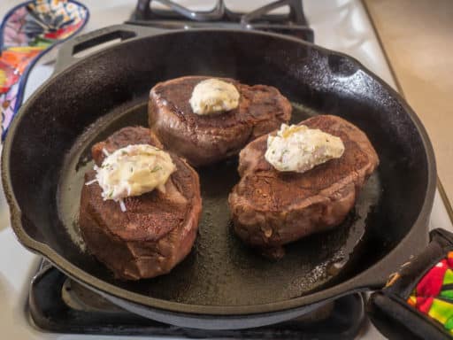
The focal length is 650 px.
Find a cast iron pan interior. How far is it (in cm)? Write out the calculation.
Location: (215, 250)
Edge pixels: (6, 154), (431, 182)
Apparent size = sqrt((431 - 6)**2 + (182 - 154)**2) = 426 px
Actual size ~ 29.9 cm
Distance from the camera = focal length * actual size / apparent size = 650 * 29.9 / 426 = 45.6 cm
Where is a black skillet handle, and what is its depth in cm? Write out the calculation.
Location: (97, 41)
Edge pixels: (57, 57), (164, 29)
Apparent size = sqrt((164 - 57)**2 + (57 - 29)**2) = 111 px
Actual size ~ 8.5 cm
Distance from the camera = focal length * actual size / apparent size = 650 * 8.5 / 111 = 49.8 cm
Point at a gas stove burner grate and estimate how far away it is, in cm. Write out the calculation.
Location: (111, 319)
Edge pixels: (28, 305), (360, 327)
Apparent size = sqrt((360 - 28)**2 + (327 - 305)**2) = 333 px
Actual size ~ 20.1 cm
Distance from the camera = focal length * actual size / apparent size = 650 * 20.1 / 333 = 39.2 cm
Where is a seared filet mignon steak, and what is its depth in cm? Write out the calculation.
Location: (142, 216)
Edge pixels: (139, 278), (142, 127)
Apparent size = sqrt((142 - 139)**2 + (278 - 127)**2) = 151 px
Actual size ~ 9.2 cm
Distance from the camera = focal length * actual size / apparent size = 650 * 9.2 / 151 = 39.6 cm
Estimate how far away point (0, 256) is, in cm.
42.2
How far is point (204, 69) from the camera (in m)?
0.546
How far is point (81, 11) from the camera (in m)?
0.614
